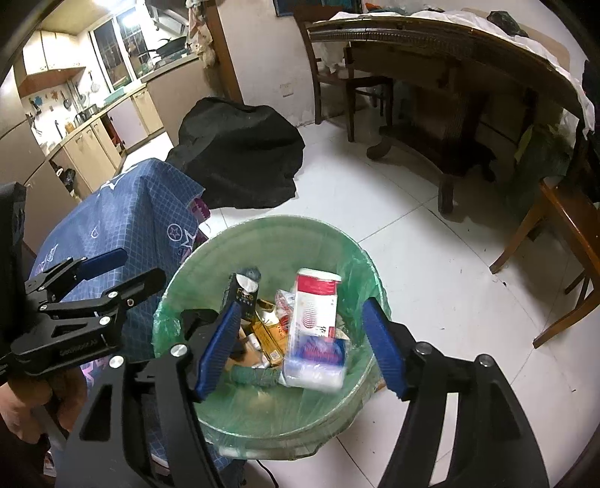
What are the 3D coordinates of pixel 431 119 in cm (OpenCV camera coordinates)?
(58.9, -59.1, 80.8)

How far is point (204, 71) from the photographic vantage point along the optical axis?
1.167 metres

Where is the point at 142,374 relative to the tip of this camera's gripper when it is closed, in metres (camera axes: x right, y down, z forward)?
(-0.061, 0.010, -0.068)

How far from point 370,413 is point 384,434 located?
0.261ft

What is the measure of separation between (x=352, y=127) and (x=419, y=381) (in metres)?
1.476

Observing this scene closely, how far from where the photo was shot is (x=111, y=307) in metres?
0.096

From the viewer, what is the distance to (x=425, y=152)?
0.841 metres

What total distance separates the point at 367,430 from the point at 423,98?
126.7 cm

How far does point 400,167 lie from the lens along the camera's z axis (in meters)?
1.089

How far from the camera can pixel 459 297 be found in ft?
2.079

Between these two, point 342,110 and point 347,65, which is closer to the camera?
point 347,65

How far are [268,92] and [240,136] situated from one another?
1.800ft

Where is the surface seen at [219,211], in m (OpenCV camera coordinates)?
(-0.419, -0.189, 1.100)

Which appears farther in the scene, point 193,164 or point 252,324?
point 193,164

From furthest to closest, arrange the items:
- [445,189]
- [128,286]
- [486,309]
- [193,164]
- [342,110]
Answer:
[342,110]
[193,164]
[445,189]
[486,309]
[128,286]

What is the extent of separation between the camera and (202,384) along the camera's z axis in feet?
0.204

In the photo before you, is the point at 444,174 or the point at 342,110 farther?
the point at 342,110

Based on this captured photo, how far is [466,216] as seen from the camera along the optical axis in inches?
32.62

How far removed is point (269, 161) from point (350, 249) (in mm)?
1045

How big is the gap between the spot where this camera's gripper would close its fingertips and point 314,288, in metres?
0.133

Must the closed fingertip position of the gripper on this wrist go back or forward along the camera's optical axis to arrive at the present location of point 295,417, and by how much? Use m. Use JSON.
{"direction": "forward", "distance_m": 0.036}

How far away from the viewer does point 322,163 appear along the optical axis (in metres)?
1.215

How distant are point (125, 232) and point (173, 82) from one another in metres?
1.544

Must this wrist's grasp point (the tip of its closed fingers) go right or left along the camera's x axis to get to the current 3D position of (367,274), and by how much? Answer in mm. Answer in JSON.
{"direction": "right", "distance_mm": 61}

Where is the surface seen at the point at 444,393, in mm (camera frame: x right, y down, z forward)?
(45, 46, 52)

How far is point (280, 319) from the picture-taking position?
0.296m

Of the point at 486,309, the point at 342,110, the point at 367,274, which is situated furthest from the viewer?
the point at 342,110
